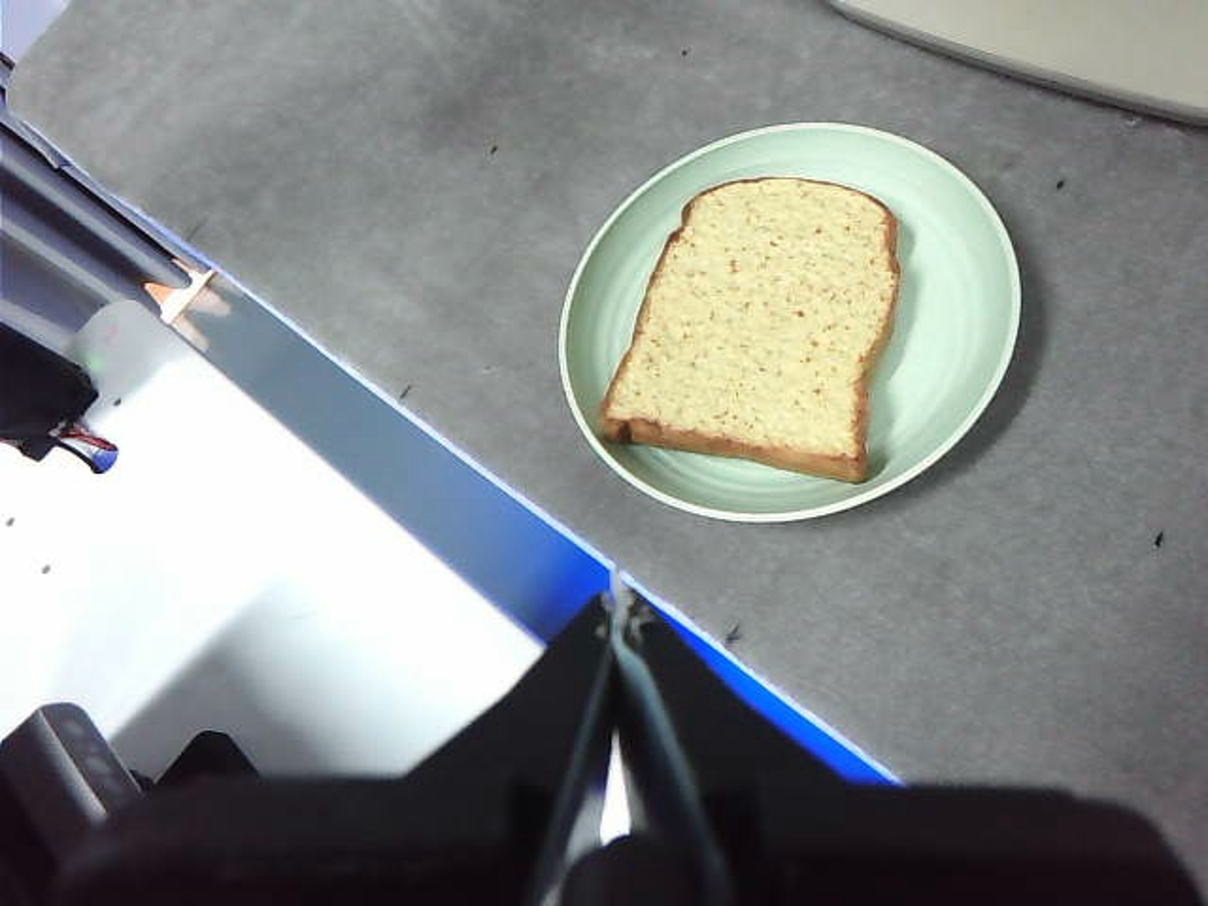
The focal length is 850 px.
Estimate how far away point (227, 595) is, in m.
0.428
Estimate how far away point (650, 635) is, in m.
0.112
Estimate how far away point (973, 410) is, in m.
0.334
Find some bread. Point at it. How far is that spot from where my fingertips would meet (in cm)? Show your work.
Where the fingertips would meet: at (618, 614), depth: about 13.4 cm
Bread: at (765, 319), depth: about 37.4 cm
Ahead = object depth - fingertip depth = 37.4 - 13.4 = 24.0 cm
Right of the fingertips: about 6.4 cm
Down from the fingertips: about -8.4 cm
Distance = sqrt(ahead^2 + right^2 + down^2) = sqrt(24.0^2 + 6.4^2 + (-8.4)^2) = 26.2 cm
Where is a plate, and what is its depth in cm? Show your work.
Pixel: (940, 369)
Opposite edges: (563, 379), (1015, 266)
Apparent span = sqrt((1015 - 563)^2 + (379 - 266)^2) = 466 px
Physical span: about 19.7 cm
Depth = focal length * physical span / apparent span = 850 * 19.7 / 466 = 35.9 cm
